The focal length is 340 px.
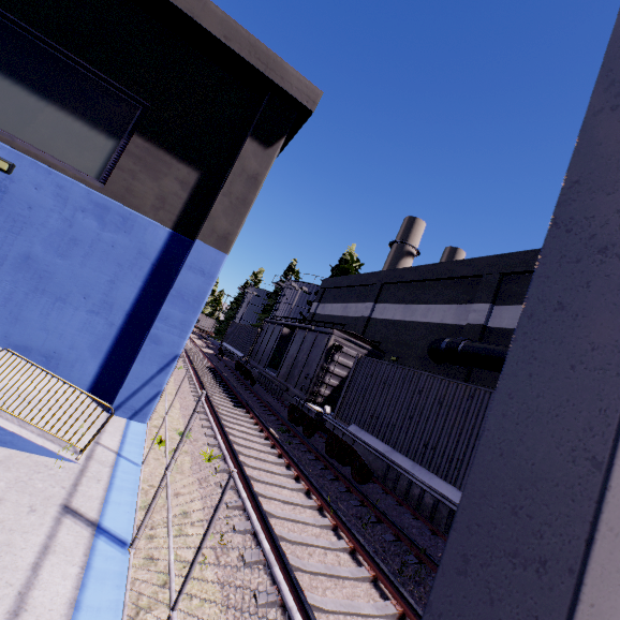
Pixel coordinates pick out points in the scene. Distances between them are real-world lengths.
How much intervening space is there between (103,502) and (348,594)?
4022 mm

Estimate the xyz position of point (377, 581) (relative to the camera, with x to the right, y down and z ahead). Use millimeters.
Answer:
(1185, 4764, 5987)

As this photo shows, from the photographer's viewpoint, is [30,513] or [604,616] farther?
[30,513]

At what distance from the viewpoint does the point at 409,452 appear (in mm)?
9337

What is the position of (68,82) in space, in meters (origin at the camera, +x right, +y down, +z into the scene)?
(-6.09, -5.76, 8.84)

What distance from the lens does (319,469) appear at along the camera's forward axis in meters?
11.6

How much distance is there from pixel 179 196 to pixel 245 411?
9315 mm

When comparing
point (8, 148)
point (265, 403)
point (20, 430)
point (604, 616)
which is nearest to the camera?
point (604, 616)

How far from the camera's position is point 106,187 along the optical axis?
9105 mm

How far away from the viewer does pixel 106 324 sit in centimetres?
918

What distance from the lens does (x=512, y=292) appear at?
14.3 m

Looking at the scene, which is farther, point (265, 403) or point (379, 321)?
point (379, 321)

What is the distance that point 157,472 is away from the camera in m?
6.94

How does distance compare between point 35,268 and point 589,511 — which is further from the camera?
point 35,268

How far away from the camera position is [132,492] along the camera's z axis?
5.81 m

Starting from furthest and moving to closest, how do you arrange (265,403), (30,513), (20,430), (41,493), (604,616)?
1. (265,403)
2. (20,430)
3. (41,493)
4. (30,513)
5. (604,616)

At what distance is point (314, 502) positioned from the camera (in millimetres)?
8118

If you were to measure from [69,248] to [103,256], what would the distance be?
2.49 ft

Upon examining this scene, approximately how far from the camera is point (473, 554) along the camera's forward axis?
19.1 inches

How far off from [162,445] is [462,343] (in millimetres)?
11106

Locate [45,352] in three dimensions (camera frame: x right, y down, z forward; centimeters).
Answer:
(-653, 105, 868)

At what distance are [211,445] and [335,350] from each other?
7.35m

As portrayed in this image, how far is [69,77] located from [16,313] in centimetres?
605
